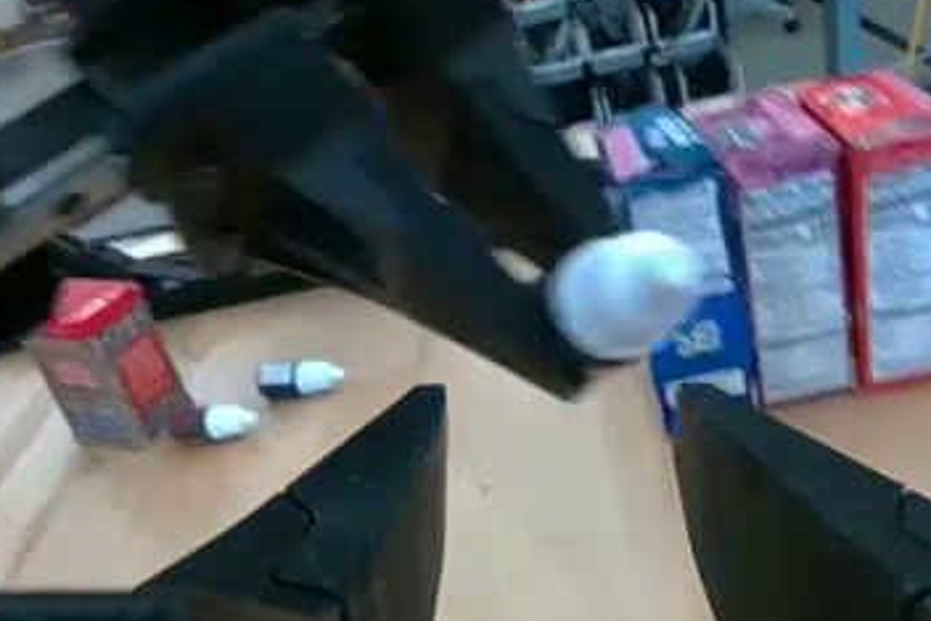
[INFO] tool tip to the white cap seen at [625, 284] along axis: 1.7 cm.
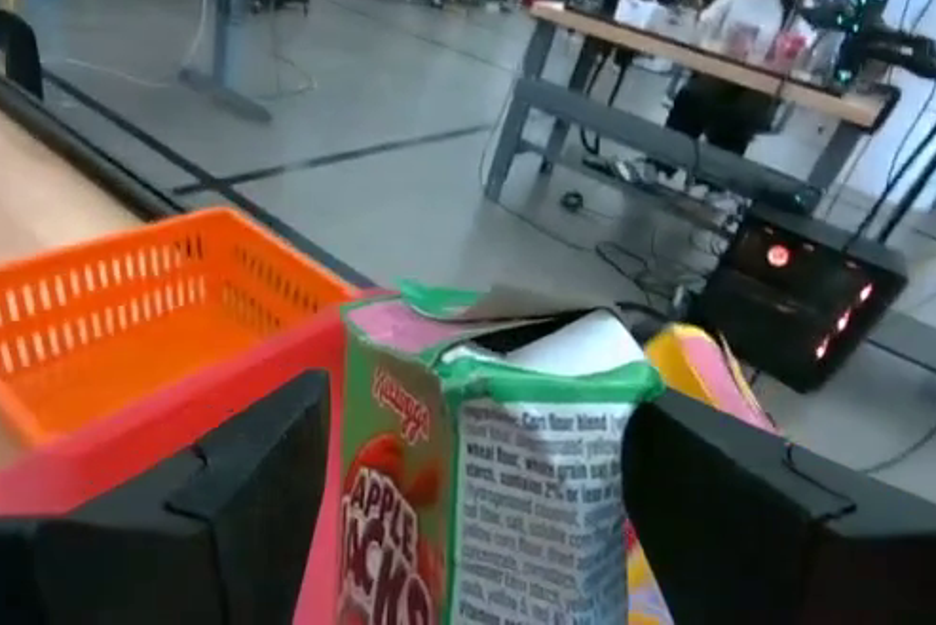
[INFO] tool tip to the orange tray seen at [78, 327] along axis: 17.6 cm.
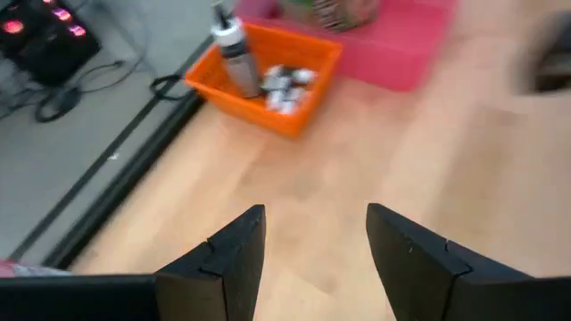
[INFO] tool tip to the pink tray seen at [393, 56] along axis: 22.6 cm.
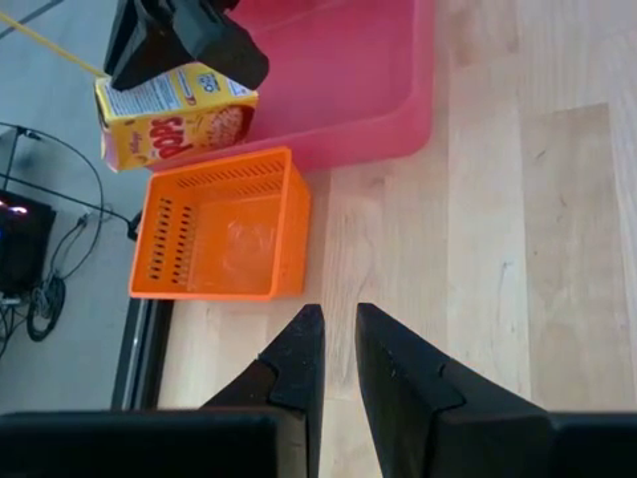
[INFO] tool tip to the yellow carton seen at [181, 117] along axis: 24.7 cm.
